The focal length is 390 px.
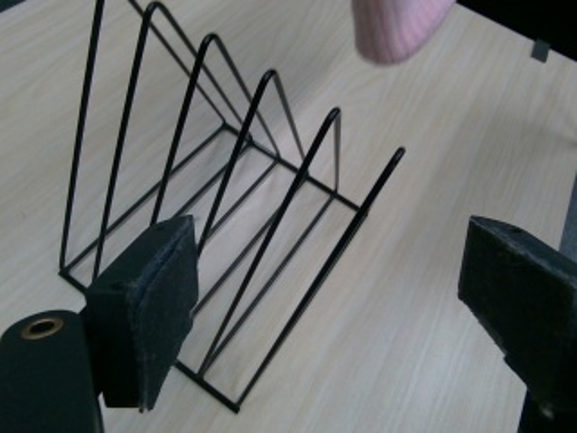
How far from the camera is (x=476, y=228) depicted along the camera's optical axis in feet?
0.303

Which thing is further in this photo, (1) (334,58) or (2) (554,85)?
(2) (554,85)

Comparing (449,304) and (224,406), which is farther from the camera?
(449,304)

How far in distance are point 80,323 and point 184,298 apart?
0.026 metres

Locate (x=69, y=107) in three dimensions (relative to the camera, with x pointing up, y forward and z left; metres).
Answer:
(0.102, 0.367, 0.204)

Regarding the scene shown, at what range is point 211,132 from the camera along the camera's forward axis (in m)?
0.375

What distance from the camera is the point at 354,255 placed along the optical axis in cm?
33.2

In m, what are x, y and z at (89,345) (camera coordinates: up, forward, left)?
(-0.022, 0.067, 0.034)

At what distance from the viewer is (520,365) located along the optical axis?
0.261ft

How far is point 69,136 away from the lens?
1.152ft

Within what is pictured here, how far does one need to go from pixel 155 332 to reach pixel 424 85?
45.9 cm

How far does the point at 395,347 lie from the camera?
297 millimetres

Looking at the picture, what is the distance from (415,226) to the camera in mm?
356

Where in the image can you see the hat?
(395,22)

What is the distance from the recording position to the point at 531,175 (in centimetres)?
41.0

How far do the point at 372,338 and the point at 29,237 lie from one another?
0.272 metres

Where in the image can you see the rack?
(220, 208)

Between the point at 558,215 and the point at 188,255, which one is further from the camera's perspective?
the point at 558,215

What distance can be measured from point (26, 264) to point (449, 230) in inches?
13.77
